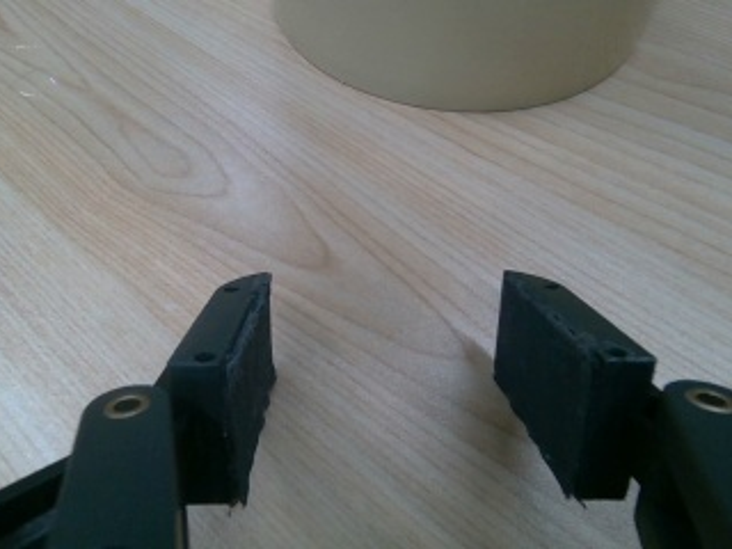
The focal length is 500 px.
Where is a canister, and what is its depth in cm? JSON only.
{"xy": [454, 46], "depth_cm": 13.3}
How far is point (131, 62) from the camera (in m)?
0.167
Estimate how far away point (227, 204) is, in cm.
13.4
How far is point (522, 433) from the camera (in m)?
0.102
